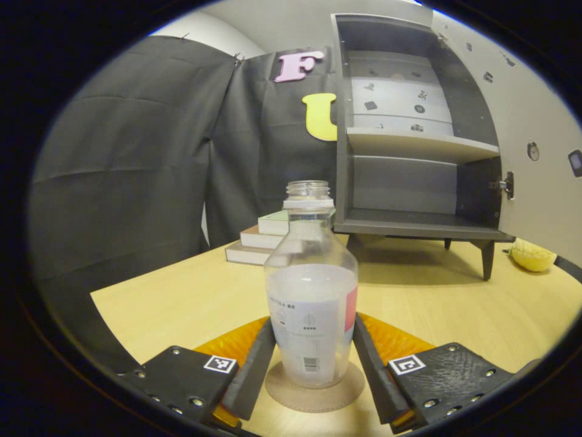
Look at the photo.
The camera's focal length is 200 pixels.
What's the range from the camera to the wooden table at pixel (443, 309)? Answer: roughly 0.217 m
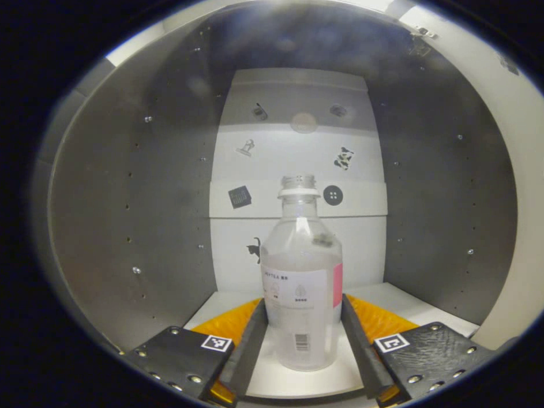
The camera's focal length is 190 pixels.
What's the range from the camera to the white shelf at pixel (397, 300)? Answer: roughly 0.215 m
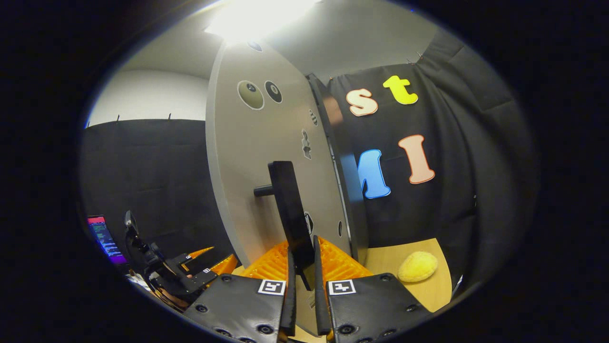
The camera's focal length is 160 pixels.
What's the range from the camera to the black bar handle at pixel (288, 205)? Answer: roughly 0.101 m
